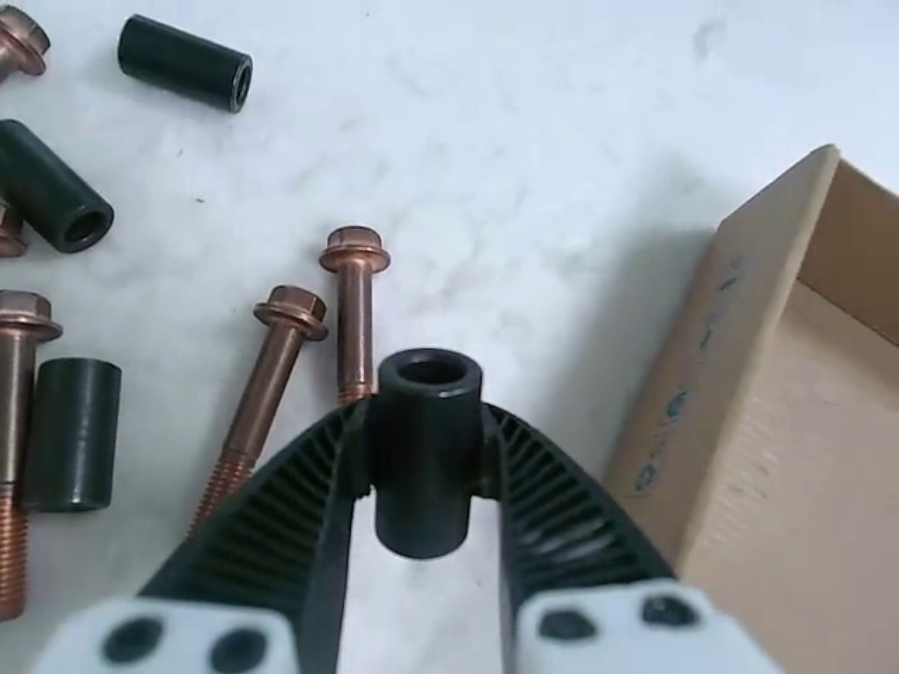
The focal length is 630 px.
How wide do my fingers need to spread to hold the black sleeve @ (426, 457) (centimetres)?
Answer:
2.3cm
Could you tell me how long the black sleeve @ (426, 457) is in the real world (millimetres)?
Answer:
42mm
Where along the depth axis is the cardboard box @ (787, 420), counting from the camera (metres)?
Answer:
0.221m
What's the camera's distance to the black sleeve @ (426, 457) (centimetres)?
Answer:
12.0cm
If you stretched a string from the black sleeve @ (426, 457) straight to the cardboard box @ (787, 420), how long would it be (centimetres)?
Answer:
15.6cm
